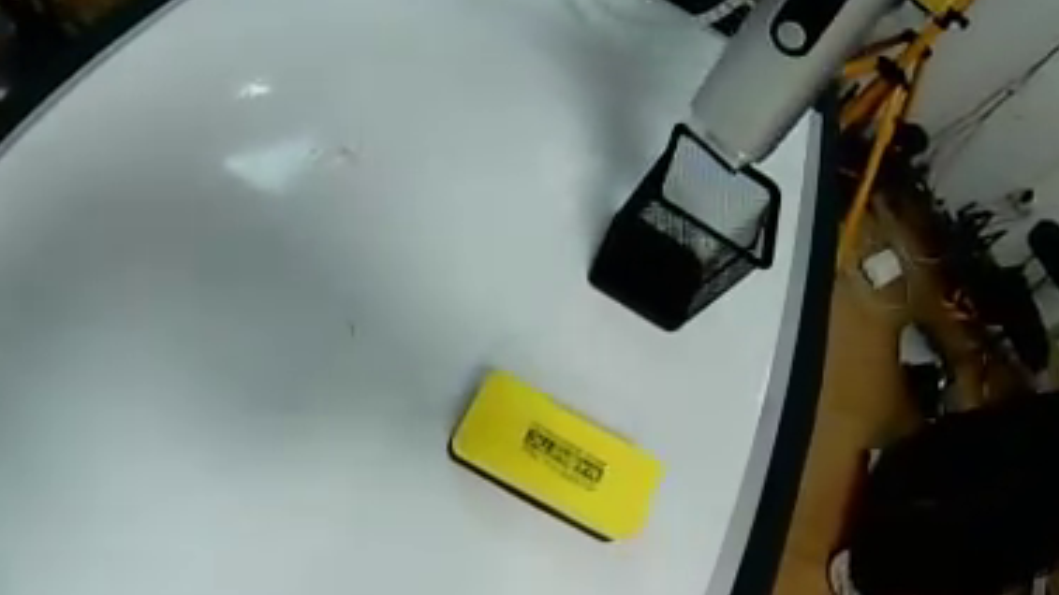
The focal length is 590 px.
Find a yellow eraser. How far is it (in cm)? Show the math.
Position in the image: (535, 447)
Endpoints: (469, 410), (646, 508)
Size in the image = sqrt((646 - 469)^2 + (508 - 410)^2) = 202 px
Actual size ≈ 10.8 cm
Distance from the camera = focal length * actual size / size in the image = 590 * 10.8 / 202 = 31.5 cm
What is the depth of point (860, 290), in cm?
163.7
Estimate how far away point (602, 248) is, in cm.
37.8
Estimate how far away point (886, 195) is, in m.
1.923
